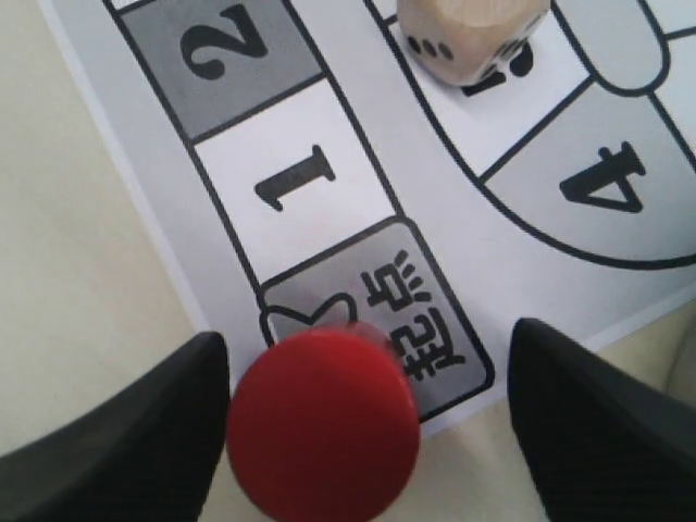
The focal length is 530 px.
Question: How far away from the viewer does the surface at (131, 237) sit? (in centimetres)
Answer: 15.6 cm

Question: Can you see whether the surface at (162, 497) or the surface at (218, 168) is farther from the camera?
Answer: the surface at (218, 168)

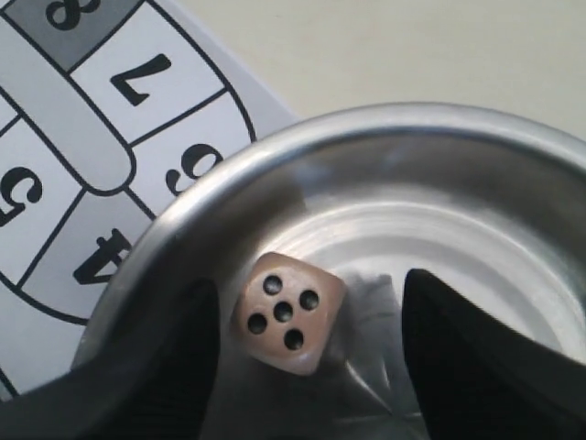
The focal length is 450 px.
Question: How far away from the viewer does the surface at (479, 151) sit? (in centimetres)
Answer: 12.9 cm

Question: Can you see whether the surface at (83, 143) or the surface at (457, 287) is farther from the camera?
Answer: the surface at (83, 143)

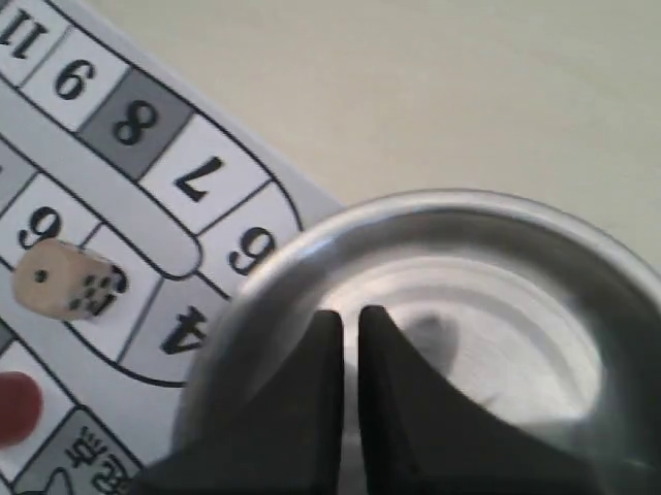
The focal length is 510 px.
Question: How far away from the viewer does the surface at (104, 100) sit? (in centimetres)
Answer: 26.3 cm

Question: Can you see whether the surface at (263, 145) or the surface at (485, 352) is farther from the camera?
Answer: the surface at (263, 145)

